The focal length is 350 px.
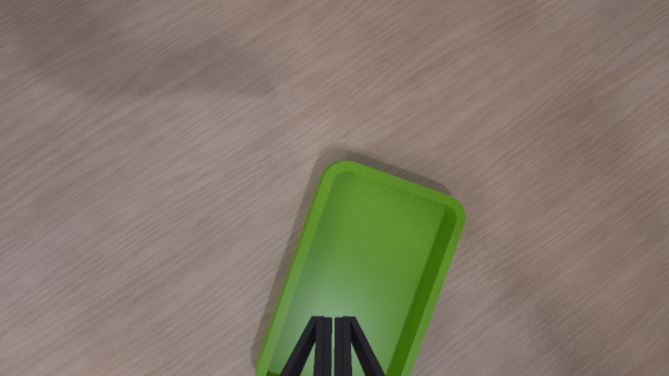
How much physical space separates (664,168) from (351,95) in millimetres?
229

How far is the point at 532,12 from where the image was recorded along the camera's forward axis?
21.7cm

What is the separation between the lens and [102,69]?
0.182 m

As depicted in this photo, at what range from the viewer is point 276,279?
0.207 metres

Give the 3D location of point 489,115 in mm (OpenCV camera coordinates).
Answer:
(98, -46, 219)

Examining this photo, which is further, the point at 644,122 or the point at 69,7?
the point at 644,122

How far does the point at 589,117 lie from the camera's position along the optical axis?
0.230 meters

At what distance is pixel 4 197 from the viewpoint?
7.09 inches

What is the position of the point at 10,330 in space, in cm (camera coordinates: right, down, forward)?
(-17.4, 7.7, 18.6)

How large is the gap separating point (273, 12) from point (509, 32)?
145mm

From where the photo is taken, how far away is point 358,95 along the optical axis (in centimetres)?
20.4

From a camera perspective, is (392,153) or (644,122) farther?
(644,122)

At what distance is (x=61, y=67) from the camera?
0.586ft

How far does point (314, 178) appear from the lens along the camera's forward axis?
20.5cm

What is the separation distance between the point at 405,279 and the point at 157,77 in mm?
184

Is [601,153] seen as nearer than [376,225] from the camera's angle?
No

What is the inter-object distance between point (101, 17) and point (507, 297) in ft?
0.957
